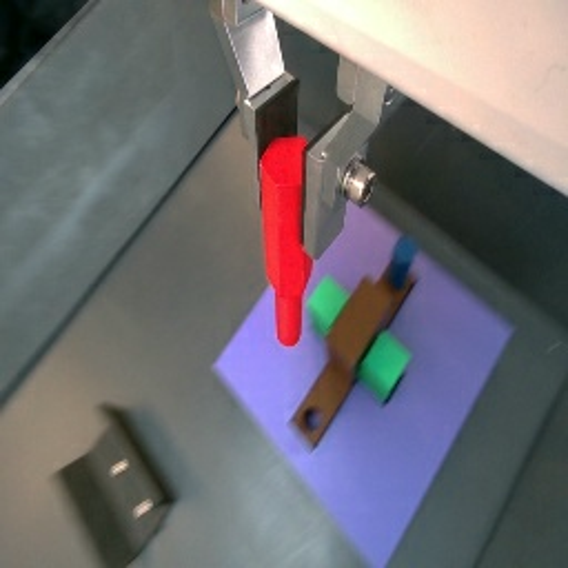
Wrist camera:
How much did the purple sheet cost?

Can't tell from the photo.

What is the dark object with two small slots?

It looks like a dark angled bracket.

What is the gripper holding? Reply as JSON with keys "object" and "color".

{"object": "peg-like part", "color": "red"}

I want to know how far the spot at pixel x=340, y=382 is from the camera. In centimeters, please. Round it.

Approximately 36 centimeters.

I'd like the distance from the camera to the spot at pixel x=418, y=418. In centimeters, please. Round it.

Approximately 35 centimeters.

